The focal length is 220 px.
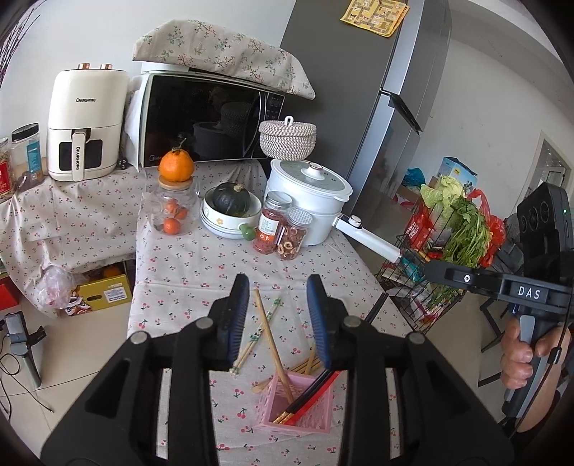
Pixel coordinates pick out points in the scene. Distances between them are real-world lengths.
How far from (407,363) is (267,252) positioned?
493 millimetres

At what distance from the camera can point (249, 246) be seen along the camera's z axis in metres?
0.547

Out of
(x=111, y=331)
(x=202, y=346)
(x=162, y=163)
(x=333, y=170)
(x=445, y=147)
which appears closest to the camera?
(x=202, y=346)

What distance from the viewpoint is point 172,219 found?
0.486 m

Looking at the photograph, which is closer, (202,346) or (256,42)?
(202,346)

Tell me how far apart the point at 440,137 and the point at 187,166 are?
2.972m

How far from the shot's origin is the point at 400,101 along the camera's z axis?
60.5 cm

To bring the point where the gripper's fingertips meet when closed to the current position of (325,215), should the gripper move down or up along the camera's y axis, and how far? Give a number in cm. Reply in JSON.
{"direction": "up", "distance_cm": 6.0}

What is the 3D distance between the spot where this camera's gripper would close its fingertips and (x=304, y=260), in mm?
443

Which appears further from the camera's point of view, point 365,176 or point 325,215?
point 365,176

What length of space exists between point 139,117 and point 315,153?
0.644 metres

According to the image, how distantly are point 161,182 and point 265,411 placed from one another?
1.518 feet

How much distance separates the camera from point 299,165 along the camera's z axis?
0.616 meters

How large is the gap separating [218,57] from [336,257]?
2.050ft

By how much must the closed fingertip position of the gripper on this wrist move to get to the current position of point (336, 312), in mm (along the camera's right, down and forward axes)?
(25, 2, -46)

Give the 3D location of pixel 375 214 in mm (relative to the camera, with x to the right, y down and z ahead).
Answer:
(563, -62, 1184)

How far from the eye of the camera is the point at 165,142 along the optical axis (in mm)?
480

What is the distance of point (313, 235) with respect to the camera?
0.577 meters

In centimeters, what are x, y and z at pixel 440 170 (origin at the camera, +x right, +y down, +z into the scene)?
(101.7, -34.3, 107.3)

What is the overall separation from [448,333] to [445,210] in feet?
3.093

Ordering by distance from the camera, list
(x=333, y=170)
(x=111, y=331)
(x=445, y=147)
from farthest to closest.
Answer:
(x=445, y=147) > (x=333, y=170) > (x=111, y=331)

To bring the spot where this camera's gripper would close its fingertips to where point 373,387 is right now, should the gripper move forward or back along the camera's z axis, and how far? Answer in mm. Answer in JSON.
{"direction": "back", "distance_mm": 84}

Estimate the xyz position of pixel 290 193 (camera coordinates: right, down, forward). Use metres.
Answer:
(0.031, -0.076, 0.518)

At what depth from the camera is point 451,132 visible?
76.77 inches

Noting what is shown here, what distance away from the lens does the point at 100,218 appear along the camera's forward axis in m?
0.462

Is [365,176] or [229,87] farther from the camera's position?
[365,176]

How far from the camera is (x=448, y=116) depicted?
1.909 meters
